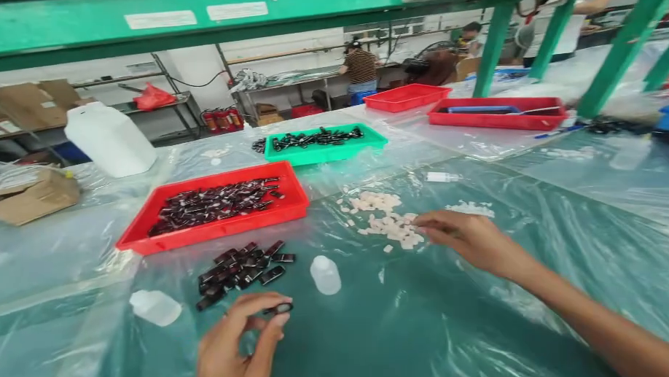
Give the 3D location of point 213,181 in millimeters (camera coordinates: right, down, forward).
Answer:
(-338, -25, 607)

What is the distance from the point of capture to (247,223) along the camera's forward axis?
0.479 m

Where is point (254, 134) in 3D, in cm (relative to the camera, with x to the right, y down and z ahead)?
(-36.8, -32.6, 96.7)

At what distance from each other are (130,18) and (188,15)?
0.064 m

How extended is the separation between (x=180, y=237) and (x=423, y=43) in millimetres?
4001

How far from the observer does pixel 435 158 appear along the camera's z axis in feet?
2.177

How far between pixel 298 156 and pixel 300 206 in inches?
10.63

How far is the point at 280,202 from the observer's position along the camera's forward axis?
55.1 cm

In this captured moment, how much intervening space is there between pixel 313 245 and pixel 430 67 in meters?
1.640

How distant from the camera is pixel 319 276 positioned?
0.345 meters

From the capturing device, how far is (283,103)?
348.8 cm

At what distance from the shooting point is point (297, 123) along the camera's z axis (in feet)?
3.387

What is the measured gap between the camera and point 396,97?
1093 mm

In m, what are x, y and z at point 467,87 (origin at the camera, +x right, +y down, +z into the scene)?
(0.661, -0.669, 1.125)

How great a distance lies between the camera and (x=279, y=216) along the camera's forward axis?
488 millimetres

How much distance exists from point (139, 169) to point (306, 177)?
0.632 meters

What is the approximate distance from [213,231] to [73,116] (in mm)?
640

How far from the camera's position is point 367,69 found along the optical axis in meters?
2.367
